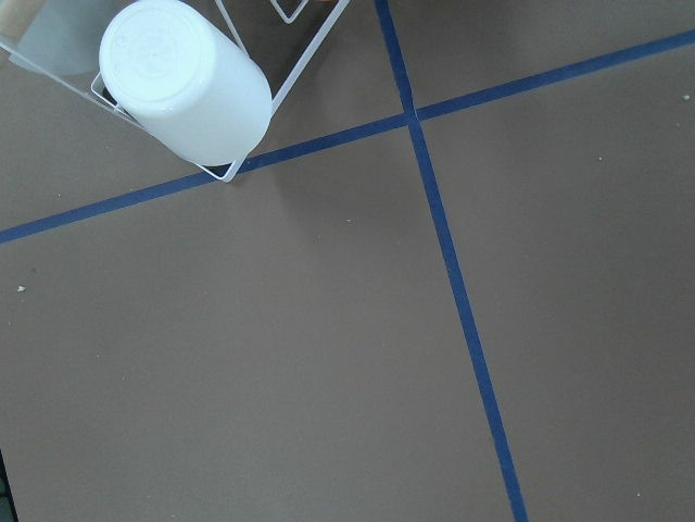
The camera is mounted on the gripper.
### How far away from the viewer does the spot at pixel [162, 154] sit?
16.0 in

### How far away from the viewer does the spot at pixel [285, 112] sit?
15.7 in

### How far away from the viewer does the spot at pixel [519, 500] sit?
15.1 in

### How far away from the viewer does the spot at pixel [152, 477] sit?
16.1 in

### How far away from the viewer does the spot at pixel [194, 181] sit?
15.9 in

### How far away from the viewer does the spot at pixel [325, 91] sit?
15.6 in

